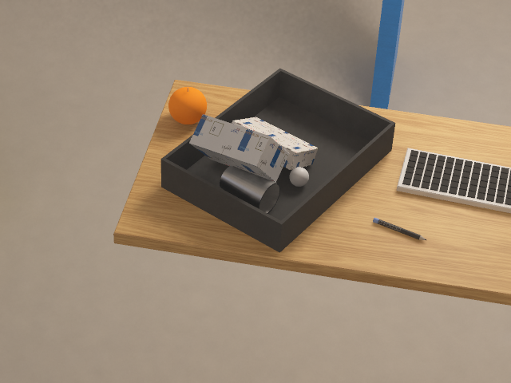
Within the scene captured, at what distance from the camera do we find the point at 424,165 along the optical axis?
2.566m

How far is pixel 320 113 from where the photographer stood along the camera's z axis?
2692 mm

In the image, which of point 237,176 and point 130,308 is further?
point 130,308

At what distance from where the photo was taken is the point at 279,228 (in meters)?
2.344

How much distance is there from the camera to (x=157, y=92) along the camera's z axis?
13.291 ft

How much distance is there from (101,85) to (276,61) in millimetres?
604

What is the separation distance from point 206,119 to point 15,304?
112.6 cm

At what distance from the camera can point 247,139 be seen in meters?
2.397

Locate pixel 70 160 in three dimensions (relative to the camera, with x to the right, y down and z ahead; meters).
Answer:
(-0.566, -0.094, 3.782)

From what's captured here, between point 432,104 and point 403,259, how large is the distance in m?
1.752

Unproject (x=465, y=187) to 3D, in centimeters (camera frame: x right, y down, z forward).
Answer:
(42.7, -0.9, 252.0)

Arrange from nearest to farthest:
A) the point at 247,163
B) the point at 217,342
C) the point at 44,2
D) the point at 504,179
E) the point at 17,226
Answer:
the point at 247,163
the point at 504,179
the point at 217,342
the point at 17,226
the point at 44,2

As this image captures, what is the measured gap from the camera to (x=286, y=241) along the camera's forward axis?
2.384 m

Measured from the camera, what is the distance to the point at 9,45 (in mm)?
4220

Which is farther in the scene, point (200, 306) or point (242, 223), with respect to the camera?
point (200, 306)

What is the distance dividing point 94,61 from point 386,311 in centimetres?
143.1

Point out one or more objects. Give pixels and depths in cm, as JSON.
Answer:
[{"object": "cup", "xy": [251, 188], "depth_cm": 242.1}, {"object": "ball", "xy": [299, 176], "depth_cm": 249.7}]

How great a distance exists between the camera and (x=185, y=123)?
2.642 m
